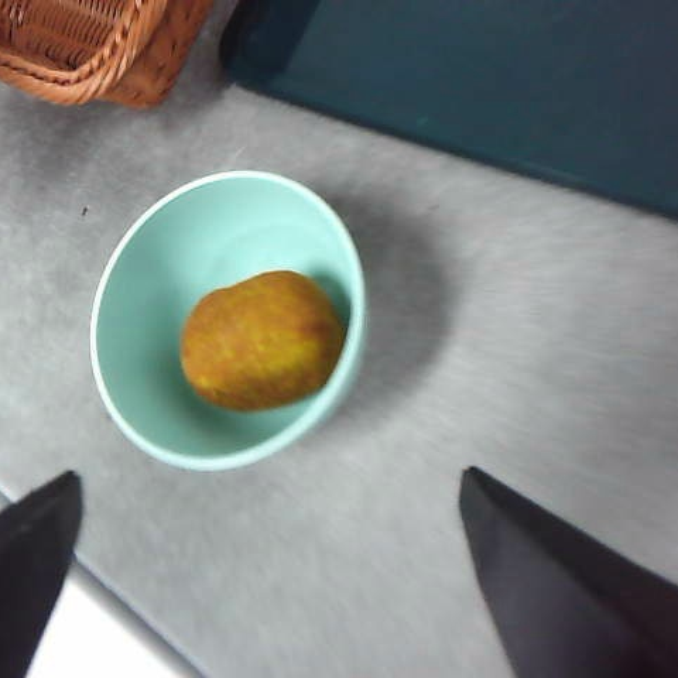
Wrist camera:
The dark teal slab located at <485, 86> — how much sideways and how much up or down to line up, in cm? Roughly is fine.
Right 10 centimeters, up 7 centimeters.
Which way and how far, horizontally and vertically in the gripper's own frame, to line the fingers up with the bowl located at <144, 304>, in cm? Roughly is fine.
Left 6 centimeters, down 2 centimeters.
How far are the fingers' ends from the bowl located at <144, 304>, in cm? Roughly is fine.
19 centimeters.
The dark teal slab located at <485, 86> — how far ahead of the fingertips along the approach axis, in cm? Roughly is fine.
20 centimeters.
